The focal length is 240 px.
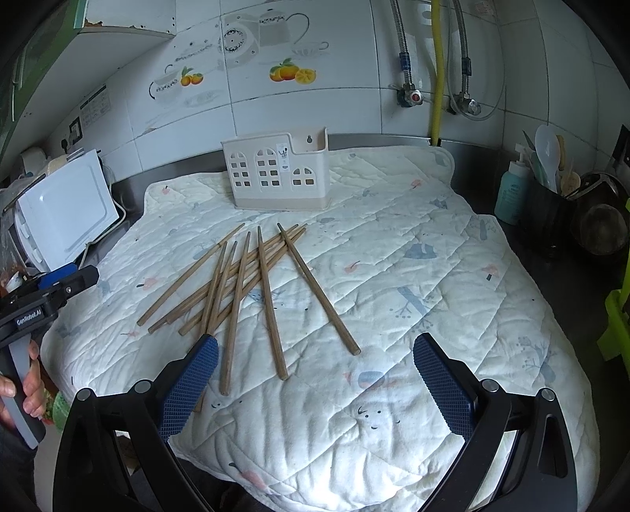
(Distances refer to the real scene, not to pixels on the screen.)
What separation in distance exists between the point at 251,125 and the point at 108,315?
47.4cm

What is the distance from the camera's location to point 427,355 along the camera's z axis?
9.2cm

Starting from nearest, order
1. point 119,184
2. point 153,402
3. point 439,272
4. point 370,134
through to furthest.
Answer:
point 153,402 → point 439,272 → point 370,134 → point 119,184

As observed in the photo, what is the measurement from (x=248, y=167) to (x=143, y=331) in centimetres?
31.8

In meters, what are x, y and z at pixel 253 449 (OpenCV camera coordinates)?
(-0.044, 0.131, 0.134)

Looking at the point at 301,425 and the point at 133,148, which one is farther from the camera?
the point at 133,148

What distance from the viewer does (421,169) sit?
0.463m

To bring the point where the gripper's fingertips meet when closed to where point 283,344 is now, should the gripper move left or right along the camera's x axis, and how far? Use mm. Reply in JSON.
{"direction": "left", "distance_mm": 29}

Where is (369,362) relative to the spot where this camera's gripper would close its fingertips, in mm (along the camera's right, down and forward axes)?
(44, 42, 57)

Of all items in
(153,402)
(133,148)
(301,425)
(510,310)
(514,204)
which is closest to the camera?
(153,402)

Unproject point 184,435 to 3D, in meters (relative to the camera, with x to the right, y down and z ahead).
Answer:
(-0.104, 0.134, 0.139)

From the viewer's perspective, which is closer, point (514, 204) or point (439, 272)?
point (439, 272)

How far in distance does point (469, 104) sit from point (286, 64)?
381 millimetres

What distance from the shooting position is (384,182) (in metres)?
0.486

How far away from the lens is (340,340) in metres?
0.207

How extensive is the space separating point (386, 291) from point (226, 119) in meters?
0.509

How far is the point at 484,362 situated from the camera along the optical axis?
16.4 cm

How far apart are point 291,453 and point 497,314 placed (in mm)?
234

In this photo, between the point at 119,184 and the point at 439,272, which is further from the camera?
the point at 119,184

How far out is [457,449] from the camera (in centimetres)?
11.3

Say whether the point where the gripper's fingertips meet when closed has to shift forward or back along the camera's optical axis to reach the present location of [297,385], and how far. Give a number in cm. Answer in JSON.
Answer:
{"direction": "forward", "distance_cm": 4.7}

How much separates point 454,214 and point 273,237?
1.014 feet

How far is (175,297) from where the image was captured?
0.881ft

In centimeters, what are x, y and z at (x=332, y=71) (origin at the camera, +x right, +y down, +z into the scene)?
(3.7, -40.9, 38.1)

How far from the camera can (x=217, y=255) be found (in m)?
0.333

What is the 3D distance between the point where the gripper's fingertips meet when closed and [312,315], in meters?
0.105

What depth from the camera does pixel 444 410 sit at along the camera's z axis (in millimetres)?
70
